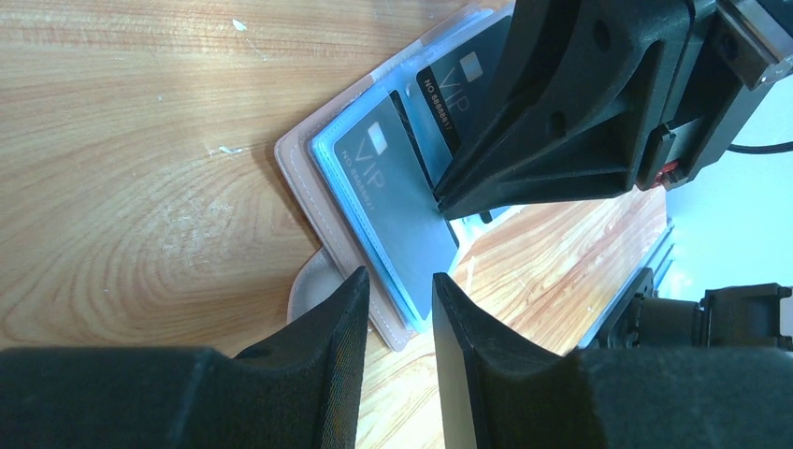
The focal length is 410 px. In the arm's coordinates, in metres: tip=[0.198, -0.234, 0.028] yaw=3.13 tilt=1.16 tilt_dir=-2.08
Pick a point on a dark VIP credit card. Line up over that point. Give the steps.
Dark VIP credit card: at (455, 79)
Where the gripper would land: (360, 275)
Gap right in the image ≈ 0.035 m
Gap up in the image ≈ 0.087 m
Image right, in the arm's axes = (cos(yaw), sin(yaw)) = (cos(3.13), sin(3.13)) = (-1.000, 0.012)
Image up, in the arm's axes = (-sin(yaw), cos(yaw)) = (-0.012, -1.000)
Move = gap right · image right + gap up · image up = 0.035 · (-1.000, 0.012) + 0.087 · (-0.012, -1.000) = (-0.036, -0.087) m
Goal = tip + move = (0.198, -0.234) + (-0.036, -0.087) = (0.162, -0.321) m
Length of the move = √((-0.036)² + (-0.087)²) = 0.094 m
Lined up already (within 0.02 m)? 0.094 ≥ 0.02, so no
